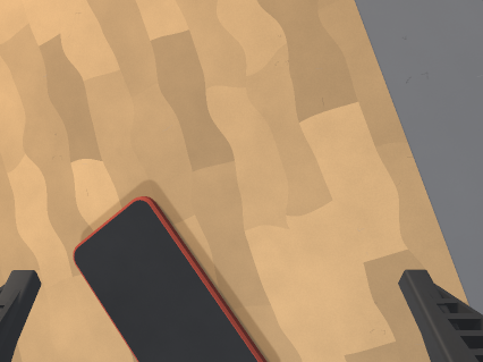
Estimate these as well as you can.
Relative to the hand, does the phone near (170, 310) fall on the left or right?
left

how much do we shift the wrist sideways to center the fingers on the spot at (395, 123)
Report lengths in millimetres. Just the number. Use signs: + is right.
97

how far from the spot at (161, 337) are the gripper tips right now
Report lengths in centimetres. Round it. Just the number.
15

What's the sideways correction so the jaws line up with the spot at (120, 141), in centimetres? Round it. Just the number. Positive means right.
-6

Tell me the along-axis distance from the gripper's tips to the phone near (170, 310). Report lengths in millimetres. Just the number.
65

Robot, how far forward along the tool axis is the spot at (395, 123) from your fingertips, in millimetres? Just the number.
111

